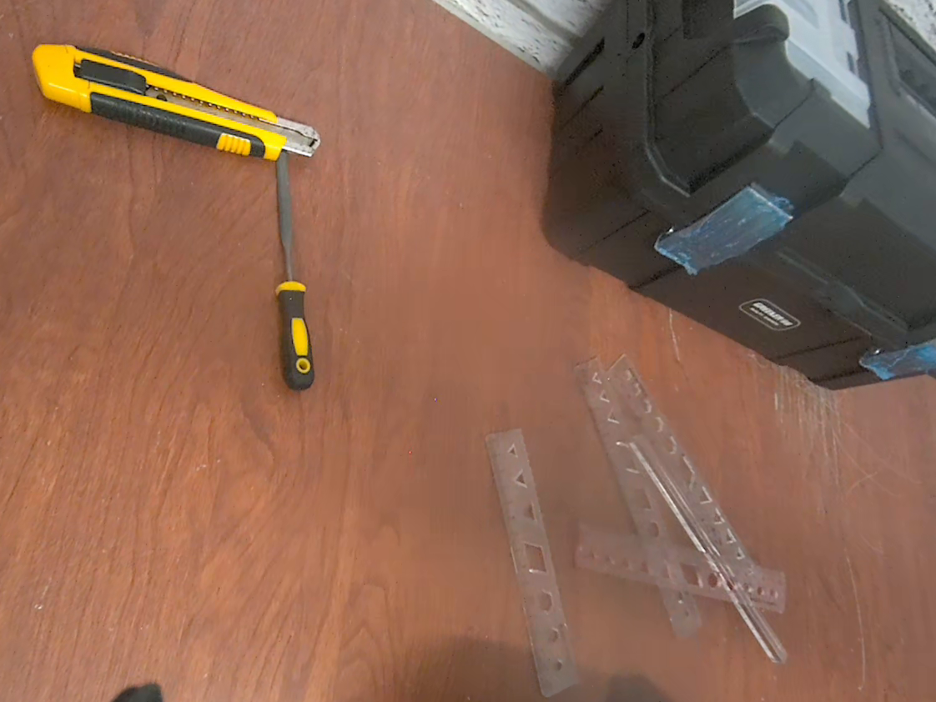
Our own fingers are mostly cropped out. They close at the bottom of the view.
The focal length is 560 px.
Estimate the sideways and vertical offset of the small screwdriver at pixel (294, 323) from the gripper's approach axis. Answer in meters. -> The alignment correction needed for the small screwdriver at pixel (294, 323) in the gripper frame is 0.057 meters left and 0.035 meters down.
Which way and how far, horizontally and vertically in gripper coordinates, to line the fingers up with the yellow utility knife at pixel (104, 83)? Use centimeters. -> It's 16.0 centimeters left and 8.3 centimeters up in the gripper's frame.
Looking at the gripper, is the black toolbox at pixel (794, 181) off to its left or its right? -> Looks like right.
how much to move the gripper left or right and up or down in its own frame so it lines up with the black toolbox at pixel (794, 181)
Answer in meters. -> To center the black toolbox at pixel (794, 181) on the tool axis, the gripper moves 0.259 meters right and 0.030 meters up.
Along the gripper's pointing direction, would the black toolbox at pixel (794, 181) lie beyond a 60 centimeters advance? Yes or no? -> no
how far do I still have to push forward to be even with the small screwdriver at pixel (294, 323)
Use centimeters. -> About 24.4 centimeters.
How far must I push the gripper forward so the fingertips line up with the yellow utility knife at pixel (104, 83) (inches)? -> 11.2 inches along the approach axis.
